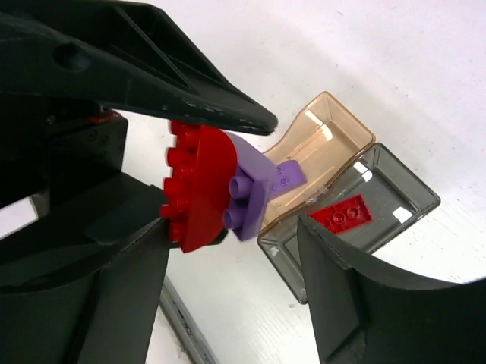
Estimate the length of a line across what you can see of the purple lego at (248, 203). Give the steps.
Real size ~ 4.3 cm
Edge pixels: (247, 239), (251, 146)
Size in pixels = sqrt((251 - 247)**2 + (239 - 146)**2) = 93 px
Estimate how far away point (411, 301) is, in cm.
4.8
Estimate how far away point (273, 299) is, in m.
0.357
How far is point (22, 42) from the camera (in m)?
0.080
